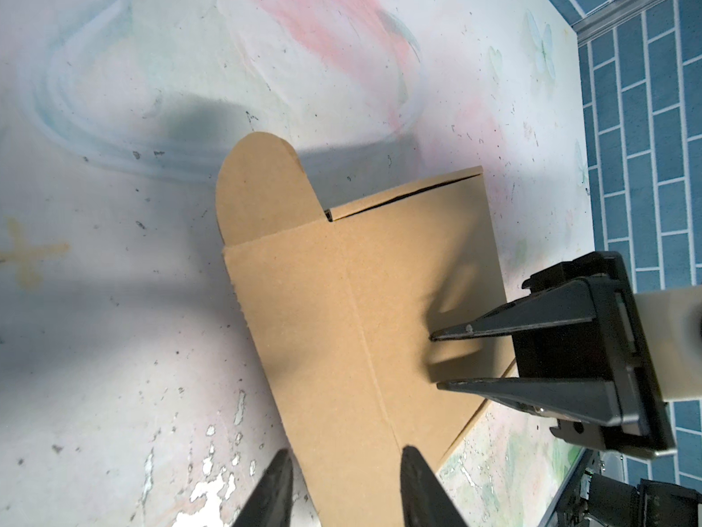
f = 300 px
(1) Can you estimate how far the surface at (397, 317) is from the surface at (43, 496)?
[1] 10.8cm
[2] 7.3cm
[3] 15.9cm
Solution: [3]
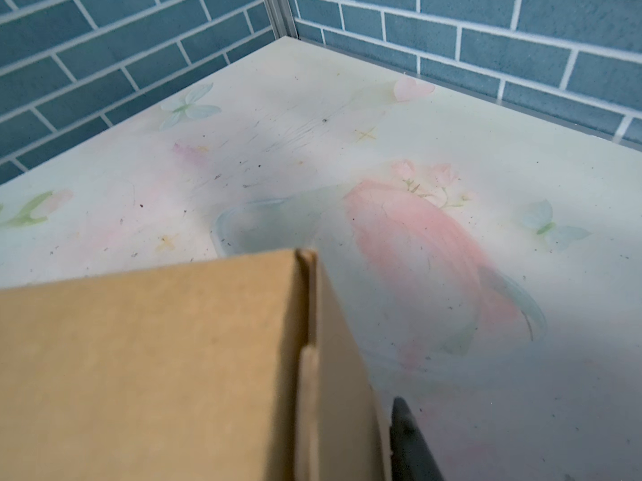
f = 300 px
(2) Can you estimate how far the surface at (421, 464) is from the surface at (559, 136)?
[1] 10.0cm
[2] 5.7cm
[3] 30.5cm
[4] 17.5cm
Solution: [3]
